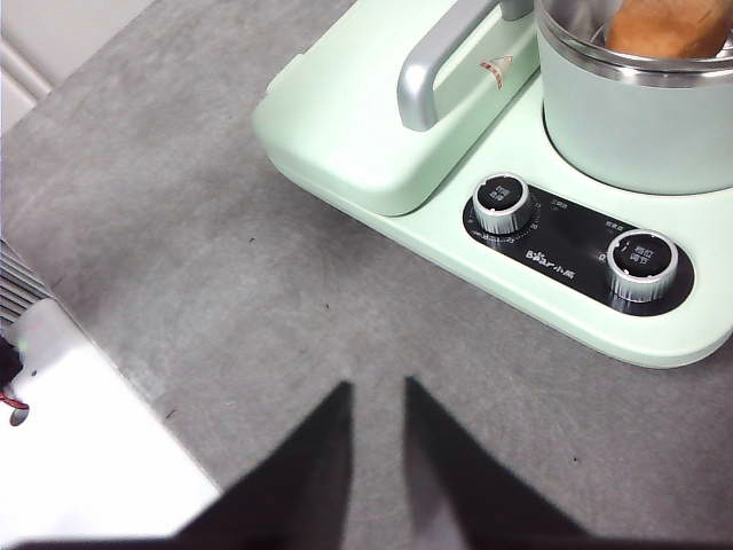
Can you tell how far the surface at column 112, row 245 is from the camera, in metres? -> Around 0.519 metres.
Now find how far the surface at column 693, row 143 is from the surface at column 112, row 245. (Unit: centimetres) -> Around 49.6 centimetres.
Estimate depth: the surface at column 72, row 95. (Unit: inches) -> Around 27.7 inches.
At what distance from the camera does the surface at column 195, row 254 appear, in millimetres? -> Around 476 millimetres.
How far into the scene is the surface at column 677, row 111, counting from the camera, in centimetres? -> Around 24.5 centimetres.
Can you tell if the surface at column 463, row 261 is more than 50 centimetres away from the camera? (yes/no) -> No.
